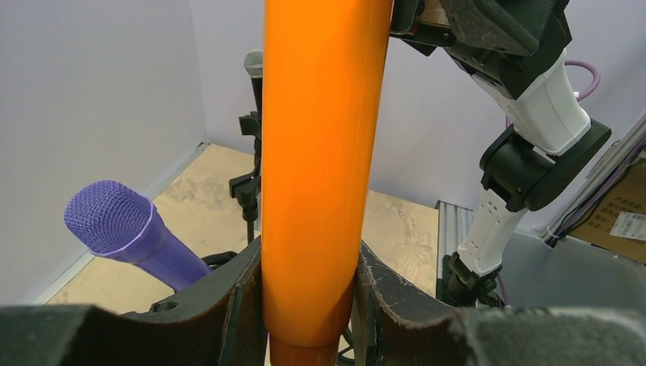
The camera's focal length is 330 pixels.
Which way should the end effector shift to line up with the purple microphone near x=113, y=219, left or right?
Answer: For the purple microphone near x=113, y=219, it's left.
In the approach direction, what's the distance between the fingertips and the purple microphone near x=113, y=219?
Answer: Close to 4.2 centimeters.
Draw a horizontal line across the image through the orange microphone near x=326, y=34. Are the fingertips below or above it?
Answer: The fingertips appear below the orange microphone near x=326, y=34 in the image.
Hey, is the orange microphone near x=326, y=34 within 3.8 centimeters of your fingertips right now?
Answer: No.
